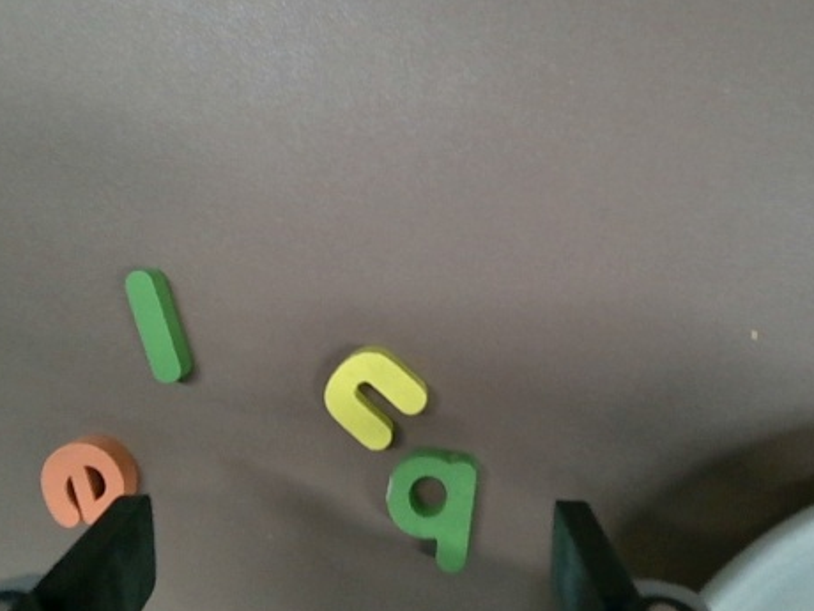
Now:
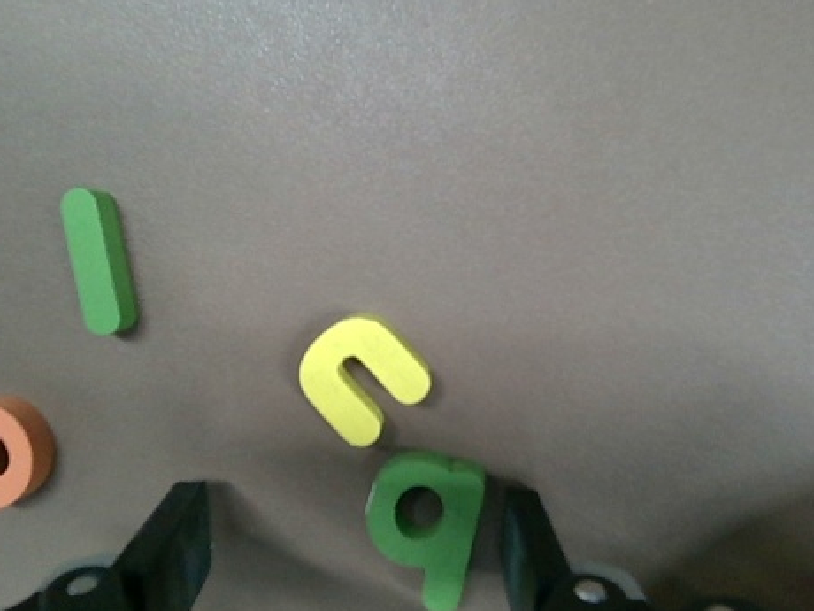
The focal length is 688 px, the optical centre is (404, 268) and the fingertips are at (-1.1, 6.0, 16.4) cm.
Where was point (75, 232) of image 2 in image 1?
[137, 305]
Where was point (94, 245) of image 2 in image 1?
[154, 313]
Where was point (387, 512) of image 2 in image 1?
[403, 498]
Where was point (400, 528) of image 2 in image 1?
[414, 509]
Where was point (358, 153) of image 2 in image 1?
[358, 201]
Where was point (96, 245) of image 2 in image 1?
[155, 313]
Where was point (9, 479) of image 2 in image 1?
[107, 499]
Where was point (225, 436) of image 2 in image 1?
[270, 451]
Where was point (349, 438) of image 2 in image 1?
[368, 445]
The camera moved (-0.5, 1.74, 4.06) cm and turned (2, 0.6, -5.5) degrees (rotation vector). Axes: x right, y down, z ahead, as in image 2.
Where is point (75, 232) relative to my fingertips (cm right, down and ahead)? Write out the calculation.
Match in image 1: (137, 305)
Lens distortion: small
Without the rotation = (137, 305) rotated by (-2, -0.6, 5.5) degrees = (125, 303)
Parallax in y = 303 - 232 = 71 px
Pixels from centre = 303 - 268 = 35 px
Depth = (focal length * move down - pixels from centre * move ahead) / parallax = (688 * 1.74 - 35 * 4.06) / 71 = (1197.12 - 142.1) / 71 = 1055.02 / 71 = 14.9 cm
Right of the camera = (x - centre x) * depth / focal length = (75 - 404) * 14.9 / 688 = -7.1 cm
Down from the camera = (y - centre y) * depth / focal length = (232 - 268) * 14.9 / 688 = -0.8 cm
From the fingertips = (right, down, depth) - fingertips = (-7.1, -0.8, 14.9) - (-1.1, 6.0, 16.4) = (-6.0, -6.8, -1.5) cm
Between the fingers? no
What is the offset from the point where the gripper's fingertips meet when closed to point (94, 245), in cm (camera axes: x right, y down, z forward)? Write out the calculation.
Match in image 1: (154, 313)
Lens distortion: small
Without the rotation = (154, 313) rotated by (-2, -0.6, 5.5) degrees = (141, 313)
Parallax in y = 313 - 245 = 68 px
Pixels from centre = 313 - 268 = 45 px
Depth = (focal length * move down - pixels from centre * move ahead) / parallax = (688 * 1.74 - 45 * 4.06) / 68 = (1197.12 - 182.7) / 68 = 1014.42 / 68 = 14.9 cm
Right of the camera = (x - centre x) * depth / focal length = (94 - 404) * 14.9 / 688 = -6.7 cm
Down from the camera = (y - centre y) * depth / focal length = (245 - 268) * 14.9 / 688 = -0.5 cm
From the fingertips = (right, down, depth) - fingertips = (-6.7, -0.5, 14.9) - (-1.1, 6.0, 16.4) = (-5.6, -6.5, -1.5) cm
Between the fingers? no
